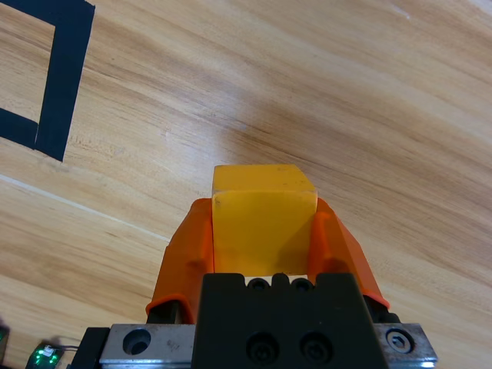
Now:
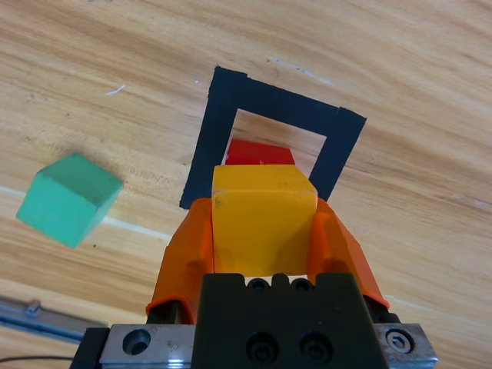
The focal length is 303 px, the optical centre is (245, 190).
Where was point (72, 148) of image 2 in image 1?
out of view
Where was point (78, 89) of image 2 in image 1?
out of view
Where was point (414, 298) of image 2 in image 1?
hidden
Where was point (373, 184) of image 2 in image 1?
[121, 92]
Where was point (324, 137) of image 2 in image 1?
[53, 28]
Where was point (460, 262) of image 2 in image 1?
hidden
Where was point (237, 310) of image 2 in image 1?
on the gripper
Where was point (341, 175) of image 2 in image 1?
[82, 78]
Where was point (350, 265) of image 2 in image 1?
on the gripper
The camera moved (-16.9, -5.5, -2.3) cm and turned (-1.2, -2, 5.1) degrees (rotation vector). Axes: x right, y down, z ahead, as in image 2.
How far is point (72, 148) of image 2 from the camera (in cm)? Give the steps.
In image 1: out of view, so can't triangulate
Depth ≈ 21.0 cm
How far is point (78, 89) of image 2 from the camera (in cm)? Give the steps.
In image 1: out of view, so can't triangulate
Depth ≈ 19.4 cm
